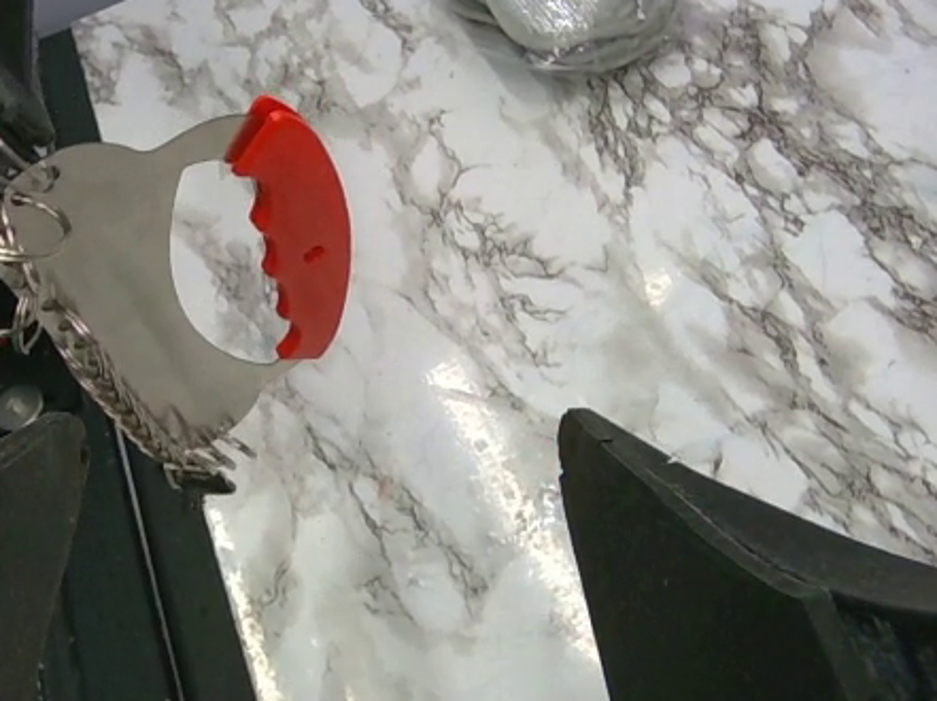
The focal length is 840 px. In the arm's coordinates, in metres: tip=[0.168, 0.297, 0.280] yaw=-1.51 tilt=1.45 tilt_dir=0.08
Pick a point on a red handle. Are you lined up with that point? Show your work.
Red handle: pixel (298, 211)
Going straight down, the gripper lands at: (440, 687)
Gap right in the picture ~ -0.013 m
Gap up in the picture ~ 0.083 m
Picture right, in the arm's axes = (cos(yaw), sin(yaw)) = (cos(-1.51), sin(-1.51)) = (0.061, -0.998)
Picture up, in the arm's axes = (-sin(yaw), cos(yaw)) = (0.998, 0.061)
Move = gap right * picture right + gap up * picture up = -0.013 * (0.061, -0.998) + 0.083 * (0.998, 0.061) = (0.082, 0.018) m
Target = tip + move = (0.168, 0.297) + (0.082, 0.018) = (0.250, 0.315) m
Distance to move = sqrt(0.082**2 + 0.018**2) = 0.084 m
Lined up (within 0.02 m)? 0.084 >= 0.02, so no
